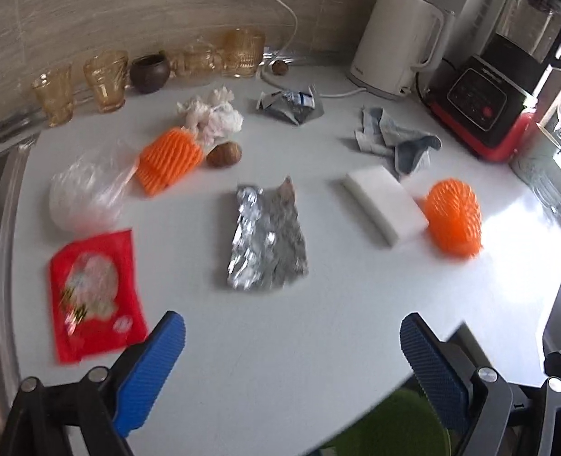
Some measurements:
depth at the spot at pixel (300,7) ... 17.9 inches
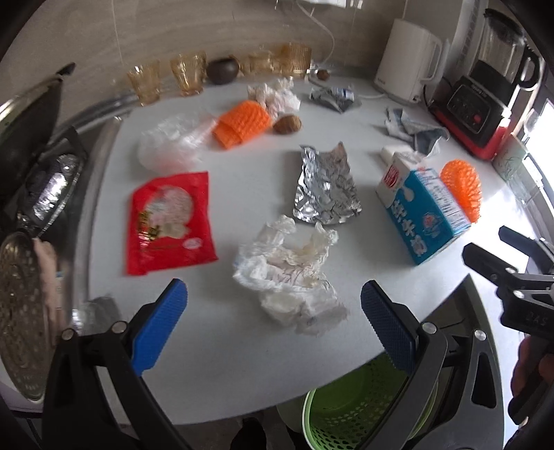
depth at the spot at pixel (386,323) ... 3.1 inches
